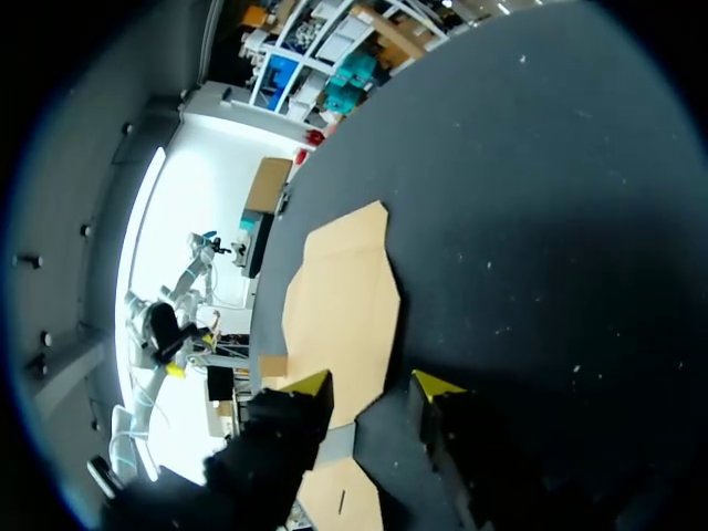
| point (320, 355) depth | 0.233 m. |
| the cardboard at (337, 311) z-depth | 0.218 m. |
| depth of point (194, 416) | 2.259 m. |
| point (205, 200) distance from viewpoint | 2.432 m. |
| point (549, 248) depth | 0.078 m. |
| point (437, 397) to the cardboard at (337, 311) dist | 0.154 m. |
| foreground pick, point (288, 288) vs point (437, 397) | Point (437, 397). |
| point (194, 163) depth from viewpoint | 2.230 m. |
